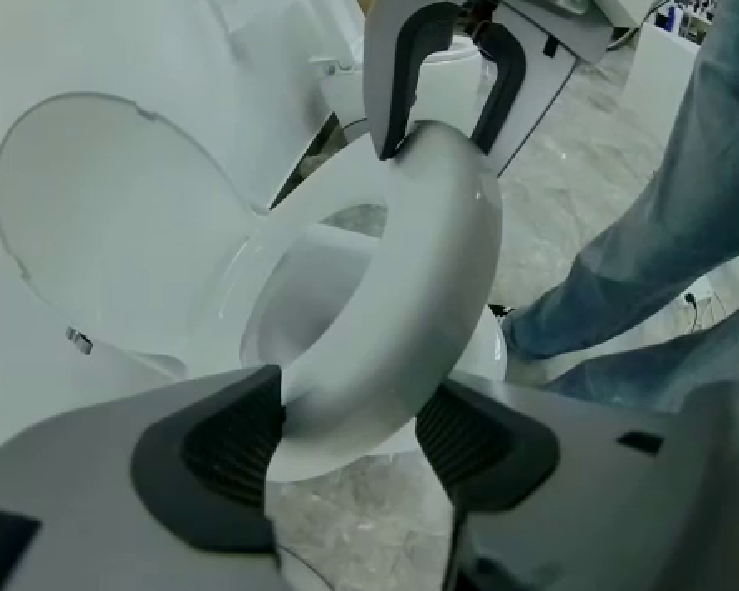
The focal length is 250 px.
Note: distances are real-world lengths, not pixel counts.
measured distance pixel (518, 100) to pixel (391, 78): 6.8cm
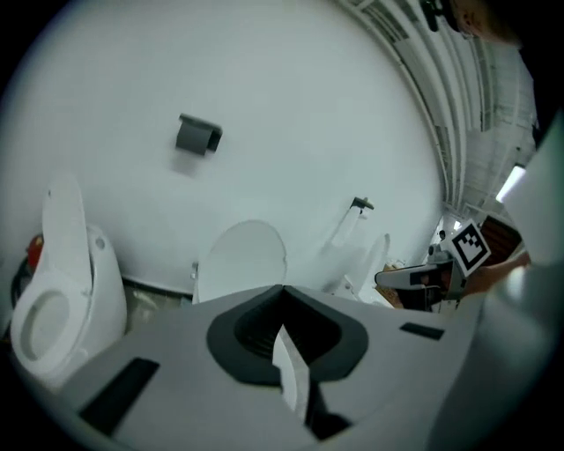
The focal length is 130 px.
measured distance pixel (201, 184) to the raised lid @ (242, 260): 41.4cm
